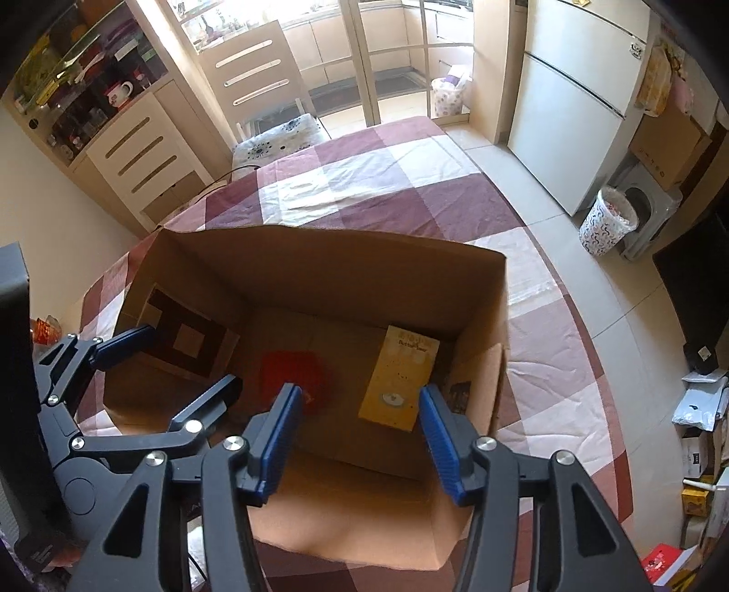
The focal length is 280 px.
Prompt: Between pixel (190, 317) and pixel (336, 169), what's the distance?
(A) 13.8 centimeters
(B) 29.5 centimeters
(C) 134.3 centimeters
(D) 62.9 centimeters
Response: (B) 29.5 centimeters

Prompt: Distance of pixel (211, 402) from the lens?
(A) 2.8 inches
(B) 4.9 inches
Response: (B) 4.9 inches

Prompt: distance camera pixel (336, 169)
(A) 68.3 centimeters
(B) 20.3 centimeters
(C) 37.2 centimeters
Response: (C) 37.2 centimeters

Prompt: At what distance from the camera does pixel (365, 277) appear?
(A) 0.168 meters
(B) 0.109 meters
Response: (A) 0.168 meters

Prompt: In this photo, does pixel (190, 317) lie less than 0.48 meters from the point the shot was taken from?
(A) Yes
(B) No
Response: (A) Yes

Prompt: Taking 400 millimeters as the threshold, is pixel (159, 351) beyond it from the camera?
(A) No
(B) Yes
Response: (A) No

